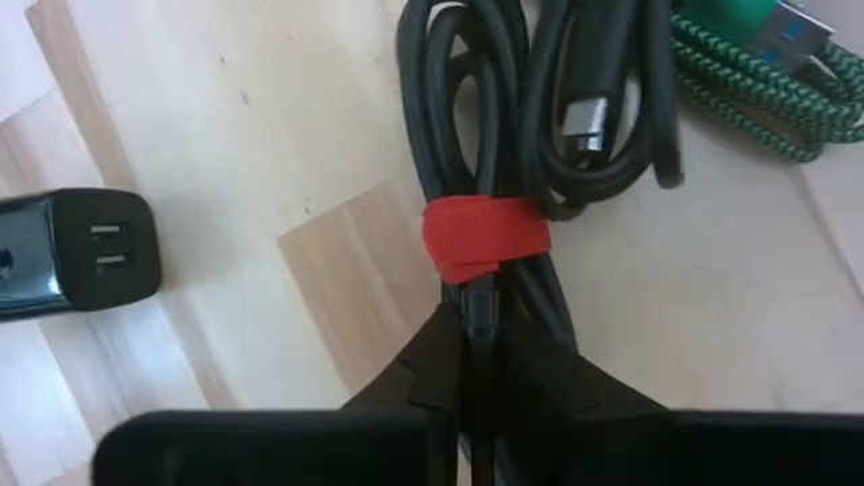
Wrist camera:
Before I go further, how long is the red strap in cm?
~2.2 cm
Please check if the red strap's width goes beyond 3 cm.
no
